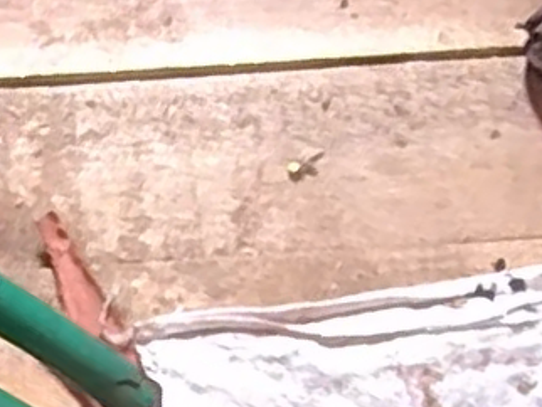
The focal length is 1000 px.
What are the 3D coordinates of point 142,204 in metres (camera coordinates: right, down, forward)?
(-0.084, 0.001, 0.647)

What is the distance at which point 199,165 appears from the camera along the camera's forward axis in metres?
0.662

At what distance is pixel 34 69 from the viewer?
672 mm

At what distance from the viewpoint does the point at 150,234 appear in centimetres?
64.1

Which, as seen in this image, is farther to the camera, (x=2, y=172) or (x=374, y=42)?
(x=374, y=42)

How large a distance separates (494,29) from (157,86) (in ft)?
0.786

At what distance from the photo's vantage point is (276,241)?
2.122ft

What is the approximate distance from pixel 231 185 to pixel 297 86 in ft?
0.291

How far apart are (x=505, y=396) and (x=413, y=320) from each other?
0.229ft

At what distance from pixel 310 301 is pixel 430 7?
24.2cm

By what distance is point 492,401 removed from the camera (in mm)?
623

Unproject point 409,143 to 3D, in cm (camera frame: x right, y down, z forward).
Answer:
(9.2, -4.0, 68.7)

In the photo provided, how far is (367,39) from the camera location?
28.00 inches

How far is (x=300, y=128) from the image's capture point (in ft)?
2.231

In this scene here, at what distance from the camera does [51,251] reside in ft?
2.015

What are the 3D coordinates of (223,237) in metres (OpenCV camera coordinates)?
(-0.031, 0.022, 0.645)

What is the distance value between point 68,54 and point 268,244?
192mm

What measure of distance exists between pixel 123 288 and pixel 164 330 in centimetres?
3.9

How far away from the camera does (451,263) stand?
26.02 inches
